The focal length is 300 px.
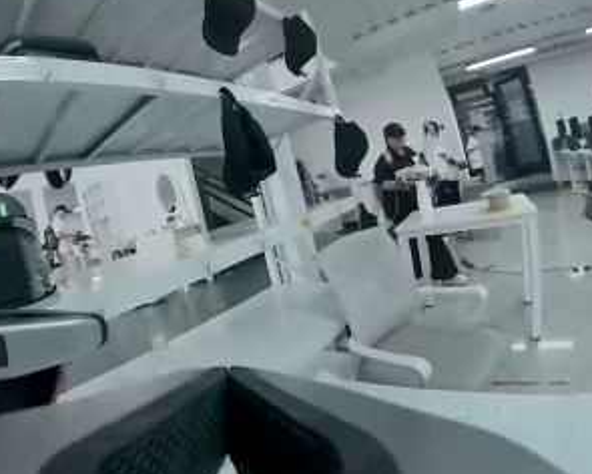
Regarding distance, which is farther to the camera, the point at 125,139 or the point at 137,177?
the point at 137,177

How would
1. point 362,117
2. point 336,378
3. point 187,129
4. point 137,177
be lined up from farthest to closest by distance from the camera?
point 362,117, point 137,177, point 187,129, point 336,378

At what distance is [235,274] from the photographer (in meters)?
4.079

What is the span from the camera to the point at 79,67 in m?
0.415

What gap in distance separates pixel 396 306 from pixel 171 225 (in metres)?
3.153

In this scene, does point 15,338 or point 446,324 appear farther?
point 446,324

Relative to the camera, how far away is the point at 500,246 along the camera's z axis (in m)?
3.306

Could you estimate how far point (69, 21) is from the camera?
2.255 feet

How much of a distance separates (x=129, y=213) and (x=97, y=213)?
2.471 feet

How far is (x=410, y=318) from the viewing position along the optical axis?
4.391 ft

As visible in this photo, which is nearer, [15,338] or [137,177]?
[15,338]

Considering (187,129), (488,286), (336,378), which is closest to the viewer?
(336,378)

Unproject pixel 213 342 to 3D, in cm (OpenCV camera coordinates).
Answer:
(-31.0, 41.6, 111.7)

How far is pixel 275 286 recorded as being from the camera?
70.43 inches

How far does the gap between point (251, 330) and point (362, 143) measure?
0.946 metres

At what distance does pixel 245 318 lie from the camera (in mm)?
1332

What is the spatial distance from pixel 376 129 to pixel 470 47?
2163 millimetres

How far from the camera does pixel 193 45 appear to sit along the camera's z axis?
1.142 meters

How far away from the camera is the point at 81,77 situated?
41.9 centimetres

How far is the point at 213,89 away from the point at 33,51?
46.4cm

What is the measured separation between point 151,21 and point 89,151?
1.777 feet

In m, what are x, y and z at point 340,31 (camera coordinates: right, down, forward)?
(0.633, -2.531, 3.353)

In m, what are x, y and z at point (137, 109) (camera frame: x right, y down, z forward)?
(-0.411, -0.341, 0.688)
